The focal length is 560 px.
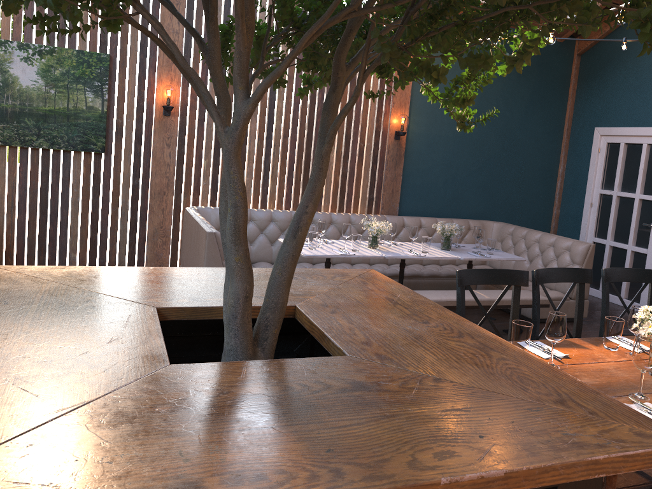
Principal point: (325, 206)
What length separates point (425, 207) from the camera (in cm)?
727

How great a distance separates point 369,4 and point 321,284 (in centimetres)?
122

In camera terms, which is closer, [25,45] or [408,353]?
[408,353]

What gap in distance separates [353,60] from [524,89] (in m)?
6.33

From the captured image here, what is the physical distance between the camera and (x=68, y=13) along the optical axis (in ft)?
6.90

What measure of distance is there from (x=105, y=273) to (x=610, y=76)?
703cm

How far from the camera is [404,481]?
1.06m

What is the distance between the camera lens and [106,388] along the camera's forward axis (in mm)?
1326

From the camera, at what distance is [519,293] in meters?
3.21

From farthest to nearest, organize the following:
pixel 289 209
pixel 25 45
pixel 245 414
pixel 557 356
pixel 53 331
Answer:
pixel 289 209 → pixel 25 45 → pixel 557 356 → pixel 53 331 → pixel 245 414

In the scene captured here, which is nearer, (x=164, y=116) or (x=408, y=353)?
(x=408, y=353)

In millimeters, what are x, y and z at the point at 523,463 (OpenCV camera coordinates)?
(408, 530, 1163)

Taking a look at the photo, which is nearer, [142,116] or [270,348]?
[270,348]

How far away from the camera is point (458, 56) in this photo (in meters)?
1.62

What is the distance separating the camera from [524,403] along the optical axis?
4.78 feet

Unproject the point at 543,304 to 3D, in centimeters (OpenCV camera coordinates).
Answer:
(206, 93, 535)

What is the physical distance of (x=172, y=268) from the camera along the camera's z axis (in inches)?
101

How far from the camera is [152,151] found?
5.95 metres

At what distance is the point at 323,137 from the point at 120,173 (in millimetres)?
4574

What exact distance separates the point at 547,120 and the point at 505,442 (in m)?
7.27

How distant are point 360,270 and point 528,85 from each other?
5700 mm

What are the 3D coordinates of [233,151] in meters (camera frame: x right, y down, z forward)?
(-0.27, -0.16, 1.62)

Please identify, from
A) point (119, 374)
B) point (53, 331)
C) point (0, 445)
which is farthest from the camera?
point (53, 331)
